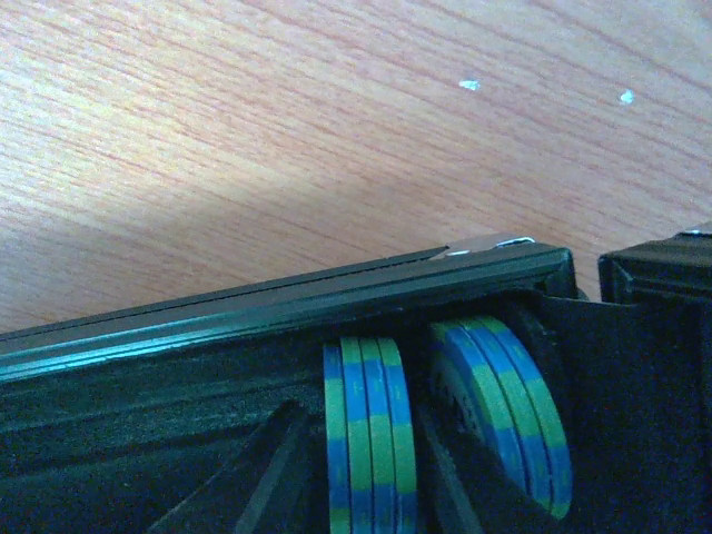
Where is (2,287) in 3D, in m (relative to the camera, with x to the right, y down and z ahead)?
(-0.090, 0.006, 0.110)

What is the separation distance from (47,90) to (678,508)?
150 millimetres

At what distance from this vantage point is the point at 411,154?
10.2cm

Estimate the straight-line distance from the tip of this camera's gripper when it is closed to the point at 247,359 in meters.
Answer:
0.030

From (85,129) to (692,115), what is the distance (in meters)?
0.142

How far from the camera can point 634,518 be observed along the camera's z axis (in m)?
0.071

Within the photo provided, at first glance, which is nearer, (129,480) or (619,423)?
(619,423)

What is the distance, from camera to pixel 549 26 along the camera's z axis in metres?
0.096

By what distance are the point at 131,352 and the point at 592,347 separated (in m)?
0.078

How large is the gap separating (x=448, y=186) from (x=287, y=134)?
40 mm

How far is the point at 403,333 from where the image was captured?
0.290ft

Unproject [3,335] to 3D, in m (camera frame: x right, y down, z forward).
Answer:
(-0.090, 0.018, 0.110)

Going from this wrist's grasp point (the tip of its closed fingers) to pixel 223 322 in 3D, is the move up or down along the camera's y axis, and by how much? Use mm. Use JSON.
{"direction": "up", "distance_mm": 24}

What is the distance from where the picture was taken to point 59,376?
0.101 meters

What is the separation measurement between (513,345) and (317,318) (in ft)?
0.112

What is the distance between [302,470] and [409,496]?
26 millimetres

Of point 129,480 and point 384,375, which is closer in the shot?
point 384,375

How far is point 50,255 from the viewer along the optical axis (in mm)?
108

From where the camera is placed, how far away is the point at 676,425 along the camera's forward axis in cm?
6.6

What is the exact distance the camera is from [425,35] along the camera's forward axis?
0.097 meters

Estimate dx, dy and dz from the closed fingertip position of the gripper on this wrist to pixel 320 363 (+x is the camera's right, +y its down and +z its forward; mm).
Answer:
(-10, -11, 9)

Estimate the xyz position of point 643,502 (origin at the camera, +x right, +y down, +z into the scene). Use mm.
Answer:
(47, 38, 70)

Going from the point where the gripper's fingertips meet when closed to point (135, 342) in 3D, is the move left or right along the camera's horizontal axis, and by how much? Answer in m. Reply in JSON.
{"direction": "left", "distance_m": 0.040}

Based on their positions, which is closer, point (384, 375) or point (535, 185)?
point (384, 375)

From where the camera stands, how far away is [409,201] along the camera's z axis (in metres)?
0.104
